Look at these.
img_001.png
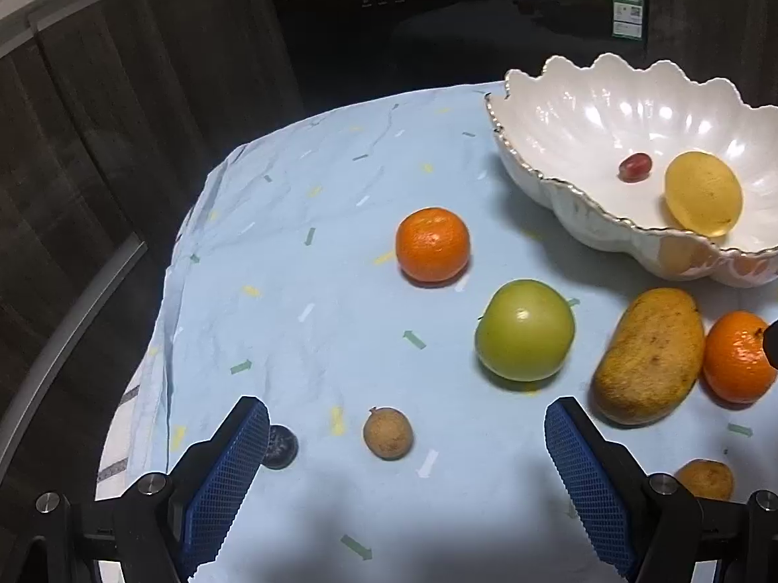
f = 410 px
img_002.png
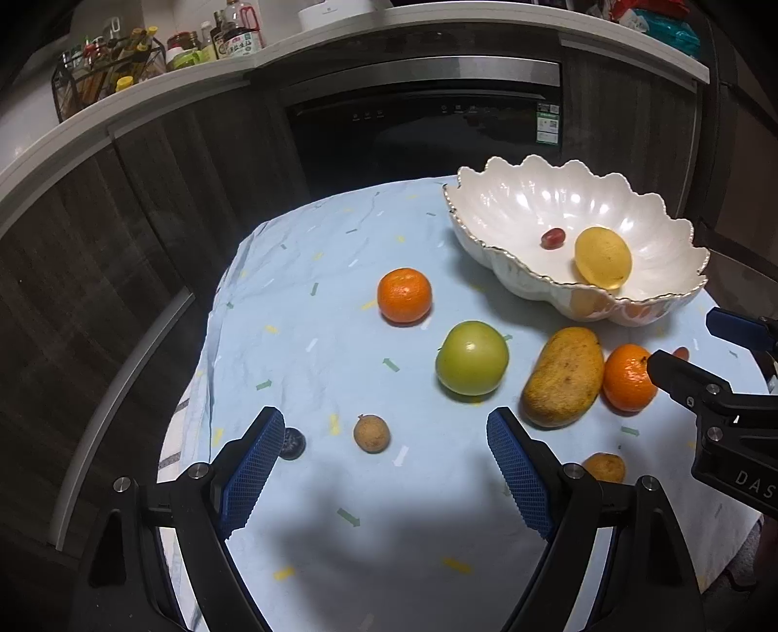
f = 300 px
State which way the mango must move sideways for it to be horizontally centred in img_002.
left
